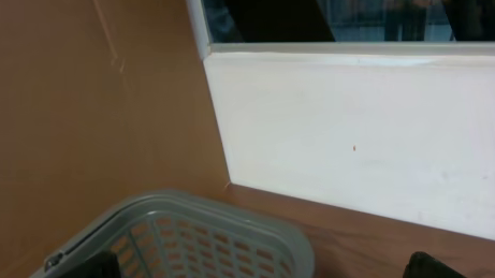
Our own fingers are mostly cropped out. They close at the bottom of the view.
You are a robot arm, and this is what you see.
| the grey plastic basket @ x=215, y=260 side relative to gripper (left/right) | left |
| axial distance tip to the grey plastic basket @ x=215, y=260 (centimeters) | 30.5 |
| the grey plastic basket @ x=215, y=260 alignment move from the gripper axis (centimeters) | 6.3 to the left and 29.1 down |
